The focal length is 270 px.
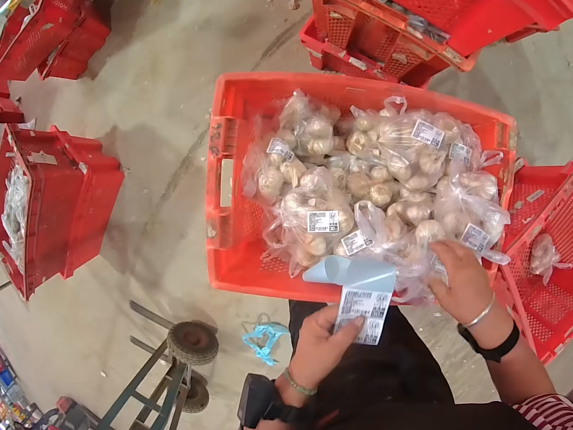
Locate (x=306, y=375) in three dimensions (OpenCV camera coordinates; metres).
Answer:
(0.017, 0.190, 0.278)

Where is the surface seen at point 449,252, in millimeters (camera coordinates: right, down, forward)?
(221, 53, 315)

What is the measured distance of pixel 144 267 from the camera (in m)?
1.179

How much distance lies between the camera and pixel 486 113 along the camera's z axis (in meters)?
0.393

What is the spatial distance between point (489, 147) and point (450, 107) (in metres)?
0.133

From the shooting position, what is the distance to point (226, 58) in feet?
3.240

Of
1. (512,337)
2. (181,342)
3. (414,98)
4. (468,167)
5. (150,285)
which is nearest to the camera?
(512,337)

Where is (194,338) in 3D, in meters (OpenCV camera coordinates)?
(-0.446, 0.562, 1.098)

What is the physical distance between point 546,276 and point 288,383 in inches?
39.01

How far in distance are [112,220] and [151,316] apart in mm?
537

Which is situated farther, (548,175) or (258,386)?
(548,175)

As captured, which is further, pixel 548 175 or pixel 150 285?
pixel 150 285

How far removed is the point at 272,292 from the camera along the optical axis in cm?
51.6

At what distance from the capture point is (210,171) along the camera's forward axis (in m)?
0.472

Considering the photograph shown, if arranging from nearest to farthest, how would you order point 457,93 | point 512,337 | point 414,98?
1. point 512,337
2. point 414,98
3. point 457,93

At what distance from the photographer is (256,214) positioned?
0.643 m

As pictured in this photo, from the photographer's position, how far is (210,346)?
108.8cm

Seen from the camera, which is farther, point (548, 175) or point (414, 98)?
point (548, 175)

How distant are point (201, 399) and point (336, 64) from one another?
170.8 centimetres

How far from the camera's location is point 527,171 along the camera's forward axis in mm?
609

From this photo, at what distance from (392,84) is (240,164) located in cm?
31.9

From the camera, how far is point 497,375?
24.1 cm

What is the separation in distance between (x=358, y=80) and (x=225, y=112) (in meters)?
0.252
